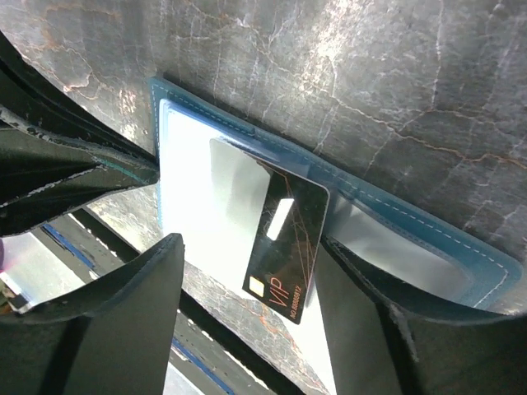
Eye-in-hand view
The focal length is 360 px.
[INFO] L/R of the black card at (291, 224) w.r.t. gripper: Right
